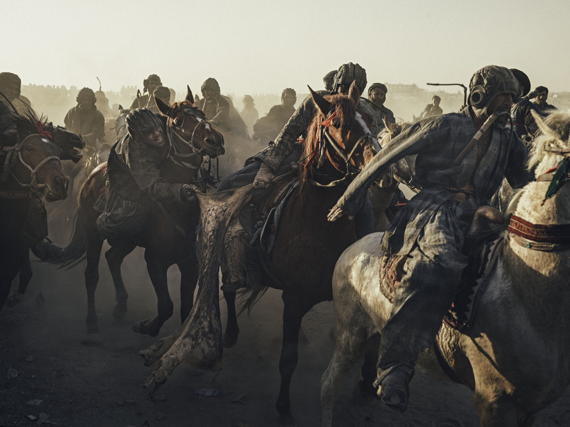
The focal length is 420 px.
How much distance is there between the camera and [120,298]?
6.76m

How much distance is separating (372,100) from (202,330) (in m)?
5.30

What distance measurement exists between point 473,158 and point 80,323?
6.03 meters

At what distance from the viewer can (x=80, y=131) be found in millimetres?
10492

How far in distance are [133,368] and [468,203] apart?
4.26 m

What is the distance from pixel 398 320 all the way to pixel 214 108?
9.83 m

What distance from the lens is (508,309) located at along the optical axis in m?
2.45

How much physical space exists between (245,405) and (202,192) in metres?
2.43

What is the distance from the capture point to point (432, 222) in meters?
2.68

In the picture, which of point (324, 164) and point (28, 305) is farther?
point (28, 305)

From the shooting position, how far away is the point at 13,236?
4.71 m

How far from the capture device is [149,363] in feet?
14.4

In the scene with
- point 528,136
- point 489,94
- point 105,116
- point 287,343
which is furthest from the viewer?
point 105,116

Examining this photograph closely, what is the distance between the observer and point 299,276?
162 inches

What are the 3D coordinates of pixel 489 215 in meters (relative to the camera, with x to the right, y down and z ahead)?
(1.24, 0.01, 2.56)

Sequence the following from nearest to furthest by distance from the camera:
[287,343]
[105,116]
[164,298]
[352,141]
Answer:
[352,141] → [287,343] → [164,298] → [105,116]

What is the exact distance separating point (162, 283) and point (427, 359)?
3.27 m

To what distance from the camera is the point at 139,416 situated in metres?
4.09

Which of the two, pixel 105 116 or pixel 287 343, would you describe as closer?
pixel 287 343

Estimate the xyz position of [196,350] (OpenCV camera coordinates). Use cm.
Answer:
(-85, 133, 407)

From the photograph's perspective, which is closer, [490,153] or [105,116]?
[490,153]

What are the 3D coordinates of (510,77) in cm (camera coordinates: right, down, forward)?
(144, -87, 270)

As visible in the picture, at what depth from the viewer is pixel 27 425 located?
150 inches
